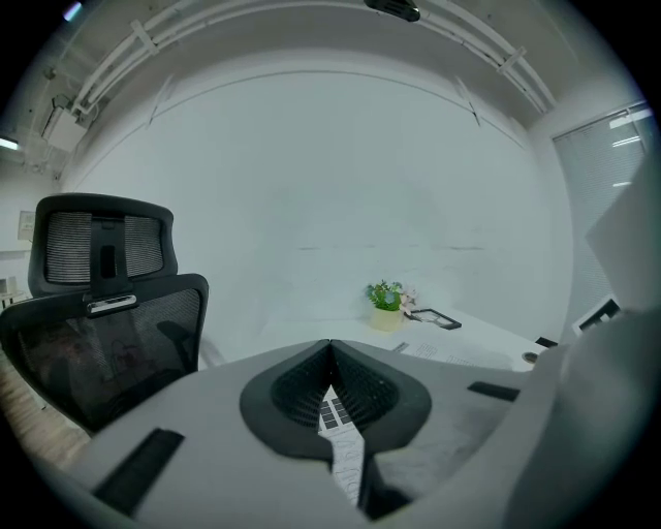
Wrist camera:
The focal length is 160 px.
How far off is point (225,319) from whoever took this picture?
~62.7 cm
distance point (225,319) and point (255,236)
~41.5 cm
How much distance separates the camera from point (249,301)?
~62.9 cm
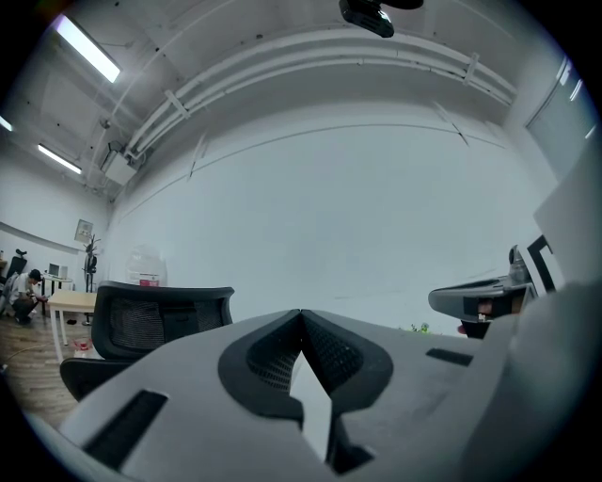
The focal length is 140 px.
How far off is point (360,118) from whoever took this picture?
~85.3 cm
distance point (360,213) and point (230,283)
~79.9 cm
How much distance separates the camera from point (355,283)?
~60.1 cm
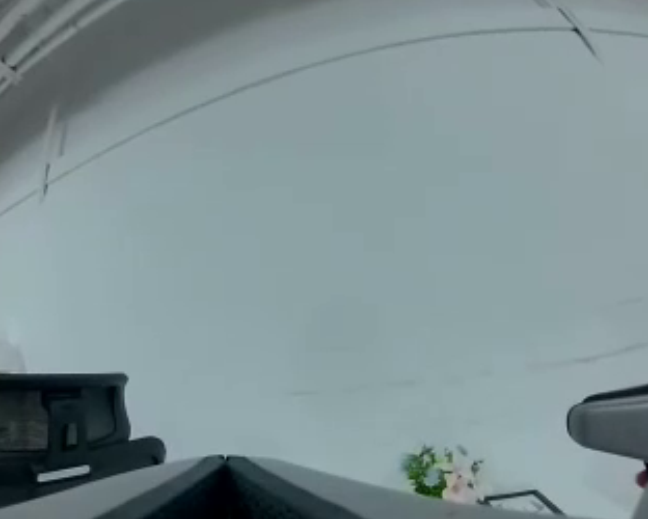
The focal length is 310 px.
How far off is point (144,52) from whoever took this picture?
~141.0 cm
distance point (420,140) and point (138,459)
~112.2 cm
How much distance separates the camera from point (138,459)?
~47.7 cm
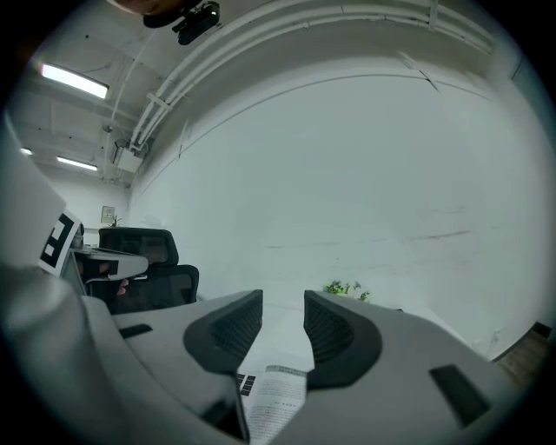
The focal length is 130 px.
How far off is point (268,106) from whoever took this picture?
~78.1 cm
distance point (219,205) and point (268,106)
~82.3 cm
How much distance separates the camera from point (321,205)?
~57.2 cm
